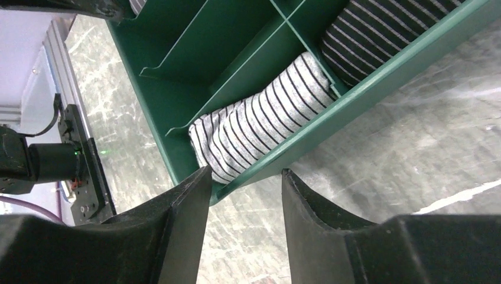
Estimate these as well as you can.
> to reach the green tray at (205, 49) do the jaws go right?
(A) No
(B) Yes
A
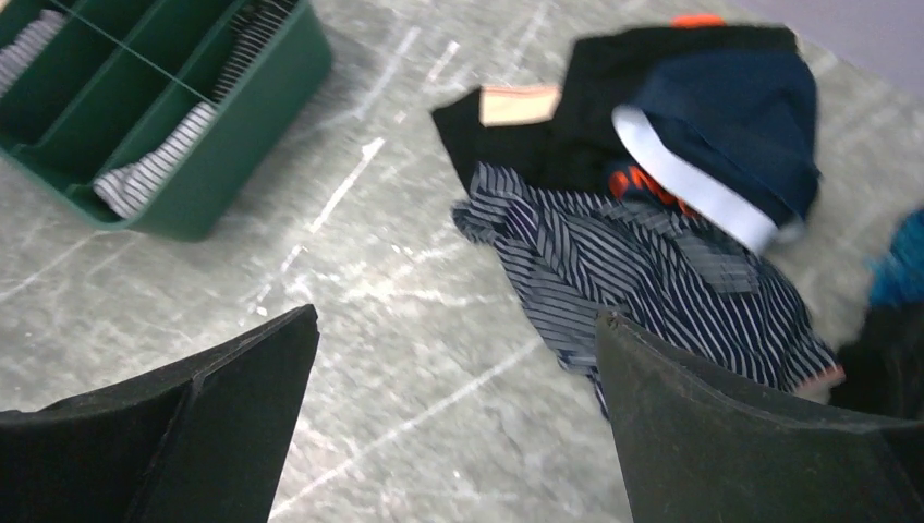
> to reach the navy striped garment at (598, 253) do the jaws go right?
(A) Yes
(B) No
A
